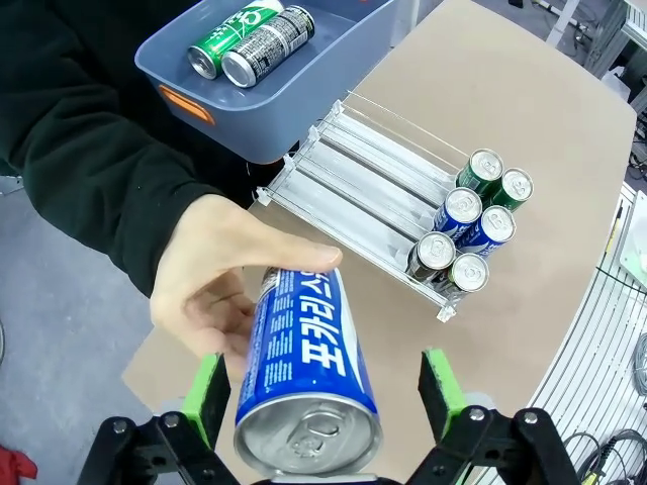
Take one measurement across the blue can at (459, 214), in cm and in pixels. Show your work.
Actual span ≈ 4.8 cm
Endpoints: (442, 203), (472, 223)
Span in pixels = √((472 − 442)² + (223 − 203)²) = 36 px
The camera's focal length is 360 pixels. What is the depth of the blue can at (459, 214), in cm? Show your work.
Distance from the camera = focal length × actual span ÷ span in pixels = 360 × 4.8 ÷ 36 = 48.0 cm
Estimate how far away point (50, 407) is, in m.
1.344
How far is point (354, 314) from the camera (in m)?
0.571
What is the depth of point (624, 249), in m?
0.684
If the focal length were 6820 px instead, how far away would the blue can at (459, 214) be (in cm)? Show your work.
Distance from the camera = focal length × actual span ÷ span in pixels = 6820 × 4.8 ÷ 36 = 909.3 cm
